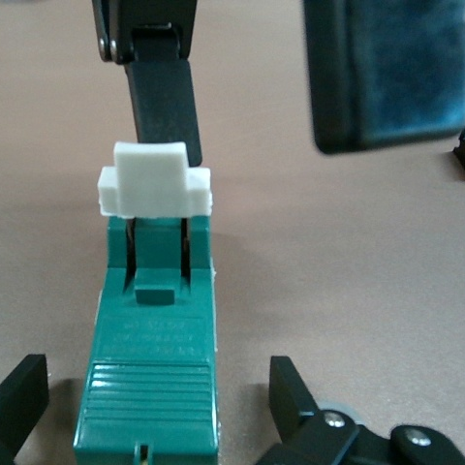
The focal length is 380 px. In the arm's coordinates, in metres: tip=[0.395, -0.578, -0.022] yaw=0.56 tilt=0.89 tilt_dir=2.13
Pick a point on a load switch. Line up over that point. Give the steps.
Load switch: pixel (150, 359)
Going straight down, the gripper lands at: (158, 378)
Error right in the picture: about 0.001 m
Error up in the picture: about -0.014 m (measured parallel to the ground, though from here the point appears above the landing spot)
Picture right, in the arm's axes = (cos(yaw), sin(yaw)) = (cos(0.56), sin(0.56)) = (0.847, 0.531)
Picture up, in the arm's axes = (-sin(yaw), cos(yaw)) = (-0.531, 0.847)
Move = error right * picture right + error up * picture up = 0.001 * (0.847, 0.531) + (-0.014) * (-0.531, 0.847) = (0.008, -0.011) m
Target = tip + move = (0.395, -0.578) + (0.008, -0.011) = (0.403, -0.589) m
Distance to move = sqrt(0.008^2 + (-0.011)^2) = 0.014 m
Lined up already (within 0.02 m)? 0.014 < 0.02, so yes
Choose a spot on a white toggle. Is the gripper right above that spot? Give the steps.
White toggle: pixel (153, 185)
Going straight down, the gripper lands at: (158, 378)
Error right in the picture: about 0.002 m
Error up in the picture: about 0.032 m
Picture right, in the arm's axes = (cos(yaw), sin(yaw)) = (cos(0.56), sin(0.56)) = (0.847, 0.531)
Picture up, in the arm's axes = (-sin(yaw), cos(yaw)) = (-0.531, 0.847)
Move = error right * picture right + error up * picture up = 0.002 * (0.847, 0.531) + 0.032 * (-0.531, 0.847) = (-0.015, 0.028) m
Target = tip + move = (0.395, -0.578) + (-0.015, 0.028) = (0.380, -0.550) m
Distance to move = sqrt((-0.015)^2 + 0.028^2) = 0.032 m
Lined up (within 0.02 m)? 0.032 >= 0.02, so no
